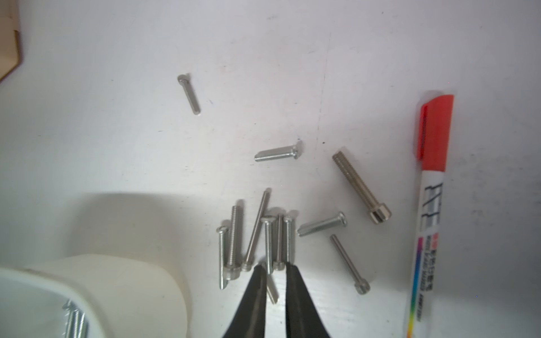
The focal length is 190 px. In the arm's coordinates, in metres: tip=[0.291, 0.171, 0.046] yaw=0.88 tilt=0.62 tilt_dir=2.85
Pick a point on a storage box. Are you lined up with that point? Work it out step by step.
Storage box: pixel (117, 287)
Where the gripper would land, going straight down: (271, 276)
Gap right in the image ≈ -0.097 m
Gap up in the image ≈ -0.015 m
Image right, in the arm's axes = (cos(yaw), sin(yaw)) = (cos(0.88), sin(0.88)) = (0.637, 0.771)
Image up, in the arm's axes = (-sin(yaw), cos(yaw)) = (-0.771, 0.637)
Move = gap right × image right + gap up × image up = -0.097 × (0.637, 0.771) + (-0.015) × (-0.771, 0.637) = (-0.050, -0.084) m
New position = tip + move = (0.291, 0.171) + (-0.050, -0.084) = (0.241, 0.087) m
Length of the move = √((-0.050)² + (-0.084)²) = 0.098 m
Lined up (within 0.02 m)? 0.098 ≥ 0.02, so no
